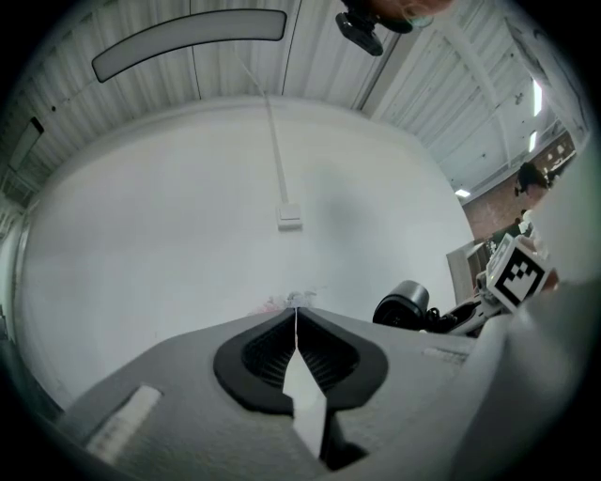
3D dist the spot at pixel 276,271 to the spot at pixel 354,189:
21.0 inches.
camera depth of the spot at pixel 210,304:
14.4 inches.
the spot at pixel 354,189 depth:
25.8 inches.
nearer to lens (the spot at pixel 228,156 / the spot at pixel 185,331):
The spot at pixel 185,331.
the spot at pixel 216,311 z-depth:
14.3 inches.
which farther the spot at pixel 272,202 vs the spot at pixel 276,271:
The spot at pixel 272,202.
